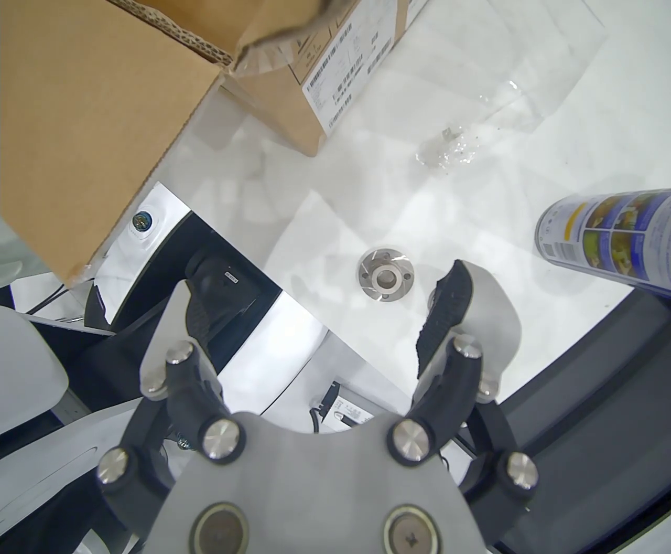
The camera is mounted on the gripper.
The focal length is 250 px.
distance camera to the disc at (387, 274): 0.252 metres
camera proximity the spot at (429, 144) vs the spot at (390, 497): The spot at (390, 497)
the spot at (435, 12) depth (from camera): 0.216 metres
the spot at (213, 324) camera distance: 0.659 metres
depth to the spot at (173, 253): 0.644 metres
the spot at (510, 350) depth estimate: 0.078 metres
